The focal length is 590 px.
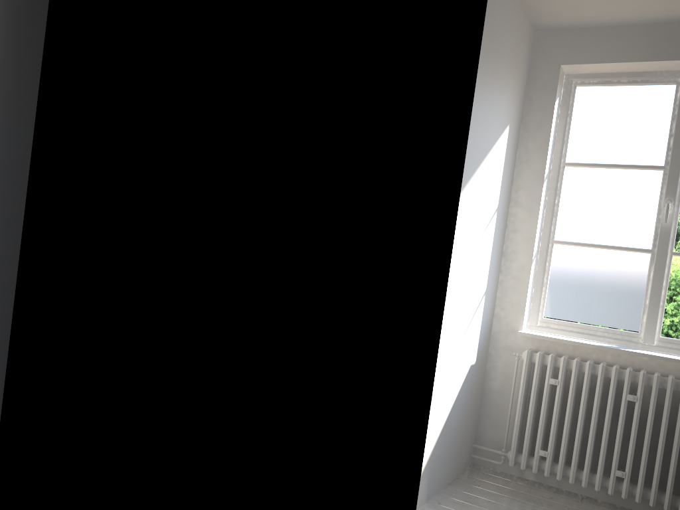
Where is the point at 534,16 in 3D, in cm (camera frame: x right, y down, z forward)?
(107, -144, 325)

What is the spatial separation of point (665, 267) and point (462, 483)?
1.61 m

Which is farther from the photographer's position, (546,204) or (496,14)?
(546,204)

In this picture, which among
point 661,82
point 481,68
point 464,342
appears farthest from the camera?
point 661,82

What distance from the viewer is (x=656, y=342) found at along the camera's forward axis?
3.23 metres

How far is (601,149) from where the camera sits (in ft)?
11.2

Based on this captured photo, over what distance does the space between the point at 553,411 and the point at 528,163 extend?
143 cm

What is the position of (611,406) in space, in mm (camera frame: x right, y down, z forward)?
(1400, 661, 3036)

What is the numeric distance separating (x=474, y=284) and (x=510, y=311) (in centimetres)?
52

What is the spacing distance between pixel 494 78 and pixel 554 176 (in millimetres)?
896

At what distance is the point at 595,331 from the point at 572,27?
1727 millimetres

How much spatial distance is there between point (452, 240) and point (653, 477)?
185 cm

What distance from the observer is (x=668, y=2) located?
9.52 ft

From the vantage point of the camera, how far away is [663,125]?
3.27m

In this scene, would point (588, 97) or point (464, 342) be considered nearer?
point (464, 342)

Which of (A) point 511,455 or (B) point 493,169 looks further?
(A) point 511,455

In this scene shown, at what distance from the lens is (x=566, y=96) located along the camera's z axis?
3489mm

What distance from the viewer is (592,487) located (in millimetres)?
3201

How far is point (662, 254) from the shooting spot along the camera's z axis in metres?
3.22

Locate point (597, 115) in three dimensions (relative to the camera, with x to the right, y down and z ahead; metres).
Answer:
(1.50, -0.95, 3.43)

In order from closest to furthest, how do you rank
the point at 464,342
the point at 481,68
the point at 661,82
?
the point at 481,68 < the point at 464,342 < the point at 661,82

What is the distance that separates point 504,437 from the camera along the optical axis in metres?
3.44

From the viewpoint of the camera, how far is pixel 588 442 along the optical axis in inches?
127
